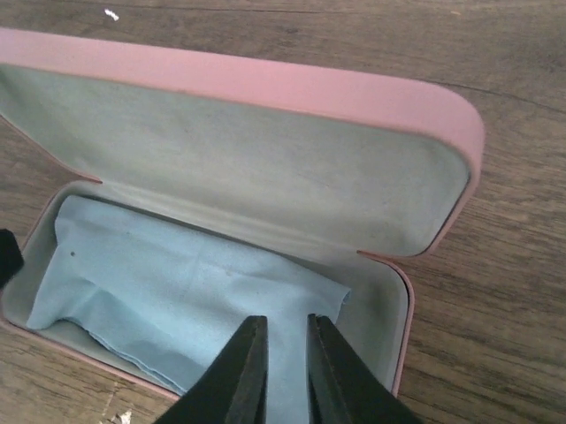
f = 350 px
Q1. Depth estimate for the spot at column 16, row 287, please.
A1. ~14.9 cm

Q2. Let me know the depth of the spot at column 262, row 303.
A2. ~13.0 cm

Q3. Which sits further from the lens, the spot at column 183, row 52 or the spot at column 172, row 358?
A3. the spot at column 172, row 358

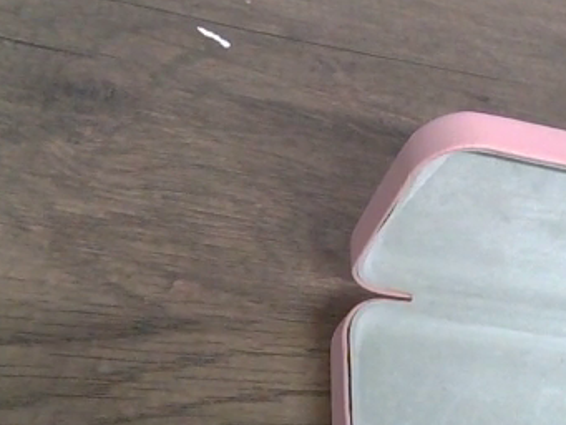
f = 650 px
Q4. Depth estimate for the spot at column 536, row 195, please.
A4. ~18.7 cm

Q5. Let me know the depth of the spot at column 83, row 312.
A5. ~19.3 cm

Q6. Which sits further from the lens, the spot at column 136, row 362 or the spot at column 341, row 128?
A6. the spot at column 341, row 128

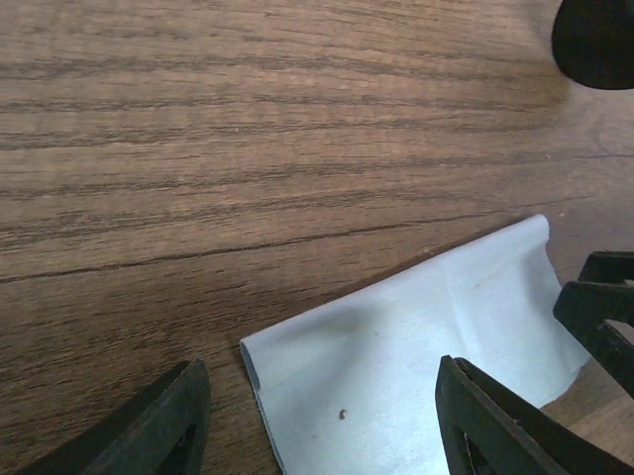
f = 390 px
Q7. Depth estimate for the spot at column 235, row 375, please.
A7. ~10.3 cm

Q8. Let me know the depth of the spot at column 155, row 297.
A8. ~9.8 cm

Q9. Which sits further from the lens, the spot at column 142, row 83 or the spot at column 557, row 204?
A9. the spot at column 557, row 204

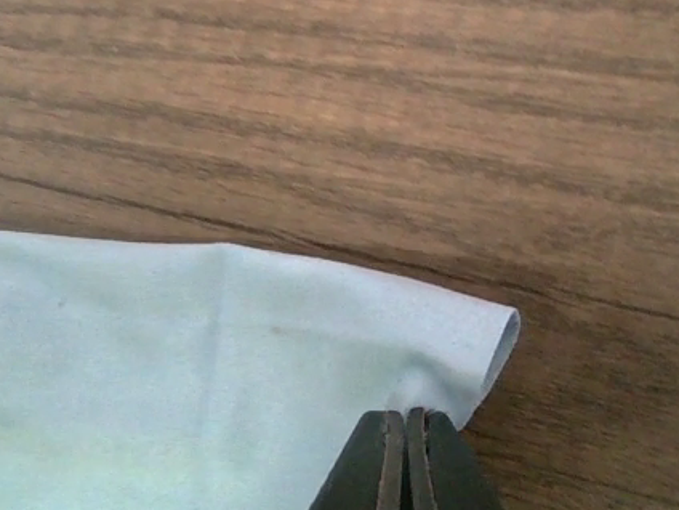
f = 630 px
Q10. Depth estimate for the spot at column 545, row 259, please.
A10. ~11.4 cm

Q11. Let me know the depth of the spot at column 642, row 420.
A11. ~10.5 cm

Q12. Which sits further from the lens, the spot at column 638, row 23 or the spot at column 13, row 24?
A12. the spot at column 13, row 24

